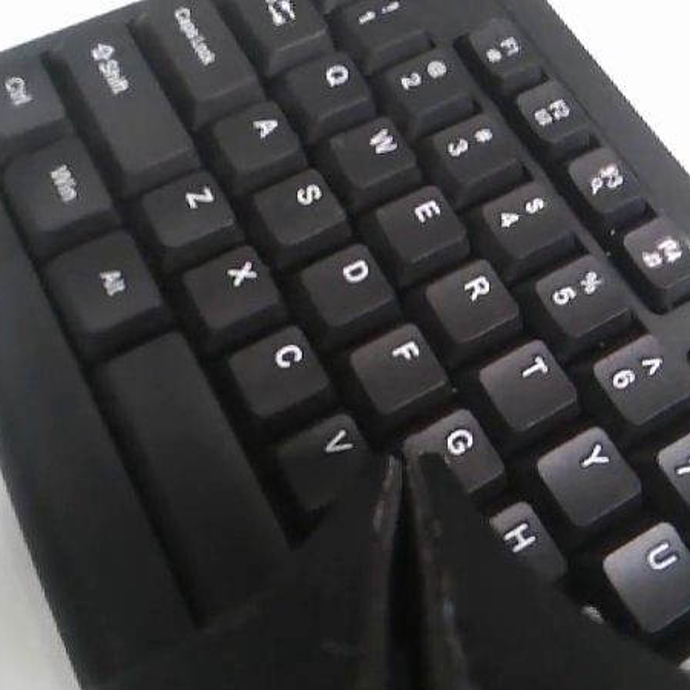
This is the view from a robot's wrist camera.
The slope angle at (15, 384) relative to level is 16°.
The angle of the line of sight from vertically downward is 22°.
